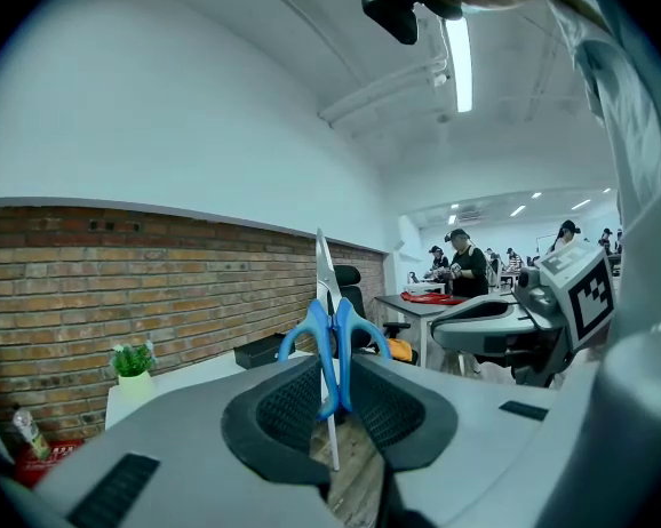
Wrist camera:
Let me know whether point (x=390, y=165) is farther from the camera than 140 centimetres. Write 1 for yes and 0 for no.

1

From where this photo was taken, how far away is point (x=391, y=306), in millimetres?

About 1861 millimetres.

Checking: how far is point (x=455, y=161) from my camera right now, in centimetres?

It's about 219.9 centimetres away.

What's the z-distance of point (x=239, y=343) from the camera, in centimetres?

I'd estimate 85.2 centimetres.

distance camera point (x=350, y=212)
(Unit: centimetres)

It's roughly 185.2 centimetres from the lens.

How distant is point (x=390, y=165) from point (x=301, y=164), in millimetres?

~2491 millimetres

